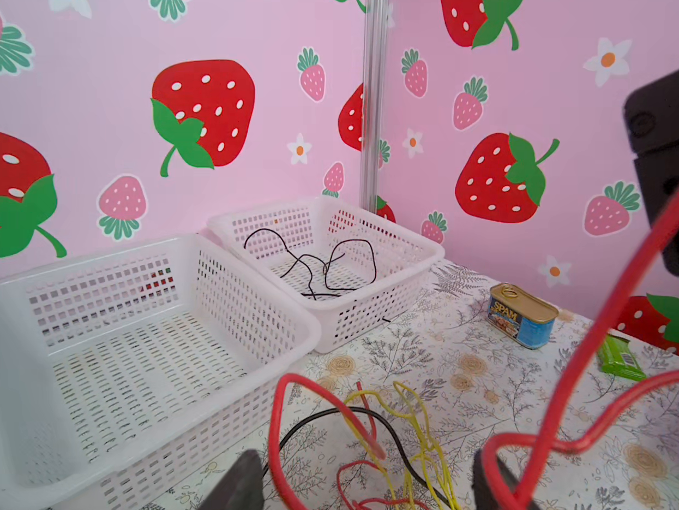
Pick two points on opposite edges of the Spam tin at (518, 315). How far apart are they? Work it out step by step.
True size ≈ 6.8 cm
Edge pixels: (508, 335), (530, 295)
Apparent size = √((530 − 508)² + (335 − 295)²) = 46 px
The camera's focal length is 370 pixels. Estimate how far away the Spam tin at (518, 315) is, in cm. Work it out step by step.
Distance = focal length × true size ÷ apparent size = 370 × 6.8 ÷ 46 = 54.7 cm
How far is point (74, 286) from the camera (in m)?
0.486
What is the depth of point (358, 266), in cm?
71.9
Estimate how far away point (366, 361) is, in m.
0.506
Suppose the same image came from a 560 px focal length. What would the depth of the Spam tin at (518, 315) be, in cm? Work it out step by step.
Distance = focal length × true size ÷ apparent size = 560 × 6.8 ÷ 46 = 82.8 cm
